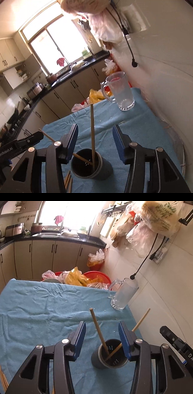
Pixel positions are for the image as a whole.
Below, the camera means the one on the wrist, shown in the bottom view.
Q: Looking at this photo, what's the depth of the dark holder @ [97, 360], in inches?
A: 7.8in
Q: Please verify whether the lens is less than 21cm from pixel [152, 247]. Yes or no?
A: No
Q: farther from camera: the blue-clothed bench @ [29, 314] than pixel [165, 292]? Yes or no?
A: No
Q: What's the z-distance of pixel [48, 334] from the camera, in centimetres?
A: 26.0cm
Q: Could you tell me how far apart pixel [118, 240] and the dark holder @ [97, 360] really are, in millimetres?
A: 973mm
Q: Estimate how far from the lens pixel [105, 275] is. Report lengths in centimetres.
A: 85.8cm
